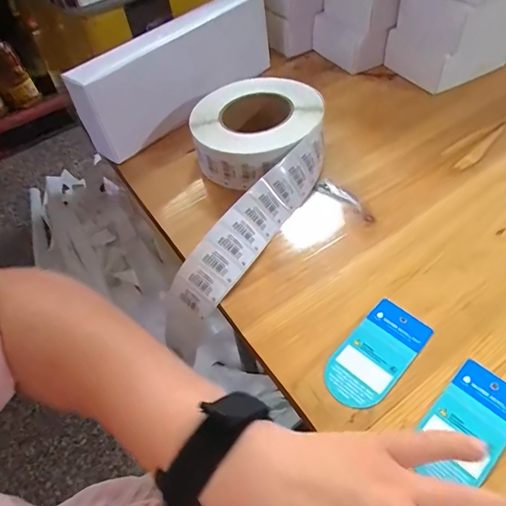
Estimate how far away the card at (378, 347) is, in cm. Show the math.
Edges: (409, 313), (338, 401)
Actual size ~ 8.7 cm
Apparent size = sqrt((409 - 338)**2 + (401 - 313)**2) = 113 px
Focal length ~ 420 px
Distance = focal length * actual size / apparent size = 420 * 8.7 / 113 = 32.3 cm
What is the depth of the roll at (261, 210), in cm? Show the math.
Edges: (228, 83), (193, 364)
Actual size ~ 29.0 cm
Apparent size = sqrt((228 - 193)**2 + (364 - 83)**2) = 283 px
Distance = focal length * actual size / apparent size = 420 * 29.0 / 283 = 43.0 cm
